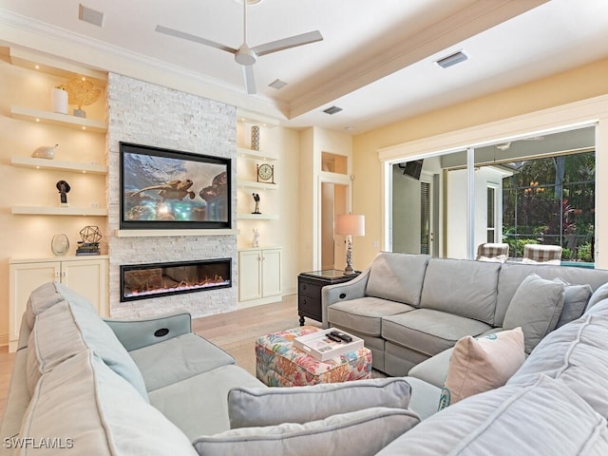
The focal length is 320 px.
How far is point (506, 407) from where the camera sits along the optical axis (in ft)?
1.93

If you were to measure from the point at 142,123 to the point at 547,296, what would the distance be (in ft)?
14.9

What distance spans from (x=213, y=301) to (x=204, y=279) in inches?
13.9

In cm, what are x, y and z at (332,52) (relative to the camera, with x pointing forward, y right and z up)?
(389, 36, 216)

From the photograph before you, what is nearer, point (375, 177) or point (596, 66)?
point (596, 66)

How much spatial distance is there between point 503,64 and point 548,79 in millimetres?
791

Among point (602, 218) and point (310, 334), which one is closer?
point (310, 334)

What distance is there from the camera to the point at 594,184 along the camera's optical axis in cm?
361

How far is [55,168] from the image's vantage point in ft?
12.0

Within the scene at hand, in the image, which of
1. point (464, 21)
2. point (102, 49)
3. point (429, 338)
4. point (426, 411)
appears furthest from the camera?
point (102, 49)

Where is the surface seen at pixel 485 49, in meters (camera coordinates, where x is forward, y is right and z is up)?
(3.31, 1.91, 1.87)

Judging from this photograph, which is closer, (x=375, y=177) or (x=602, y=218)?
(x=602, y=218)

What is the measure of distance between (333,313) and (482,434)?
107 inches

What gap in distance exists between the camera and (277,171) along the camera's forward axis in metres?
5.81

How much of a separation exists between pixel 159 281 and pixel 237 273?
118cm

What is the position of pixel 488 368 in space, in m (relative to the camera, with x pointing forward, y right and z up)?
(0.99, 0.58, -0.44)

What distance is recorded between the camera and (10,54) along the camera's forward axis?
3365 mm

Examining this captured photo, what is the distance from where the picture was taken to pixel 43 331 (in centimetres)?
113

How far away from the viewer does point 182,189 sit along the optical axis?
4.46 metres

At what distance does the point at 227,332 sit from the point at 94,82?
139 inches

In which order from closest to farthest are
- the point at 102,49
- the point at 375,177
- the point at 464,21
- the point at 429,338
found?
the point at 429,338 < the point at 464,21 < the point at 102,49 < the point at 375,177

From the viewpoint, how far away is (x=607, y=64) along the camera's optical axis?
3447 mm

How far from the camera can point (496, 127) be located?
14.0ft
